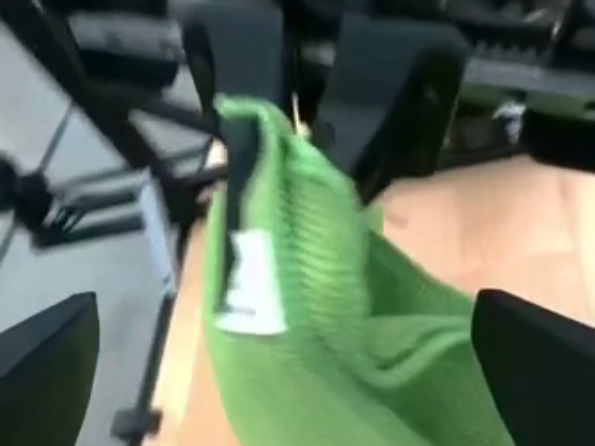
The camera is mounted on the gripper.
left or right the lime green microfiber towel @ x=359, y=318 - Right
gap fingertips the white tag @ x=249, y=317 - 0.8 centimetres
